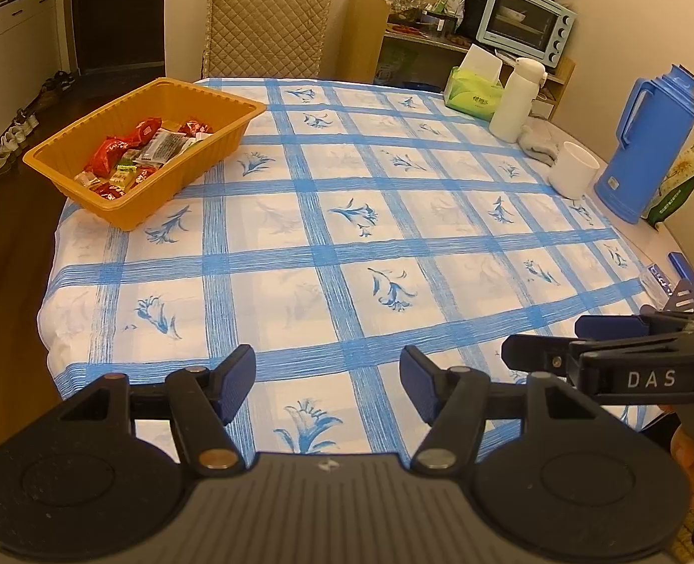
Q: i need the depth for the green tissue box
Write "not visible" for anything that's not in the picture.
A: 28.1 inches
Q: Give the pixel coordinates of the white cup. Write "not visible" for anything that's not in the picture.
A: (575, 175)
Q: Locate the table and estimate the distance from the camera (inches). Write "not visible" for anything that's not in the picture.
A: (287, 224), 16.2 inches
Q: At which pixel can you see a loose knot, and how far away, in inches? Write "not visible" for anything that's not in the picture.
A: not visible
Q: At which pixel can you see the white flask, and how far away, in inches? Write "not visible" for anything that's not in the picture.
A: (517, 100), 24.8 inches
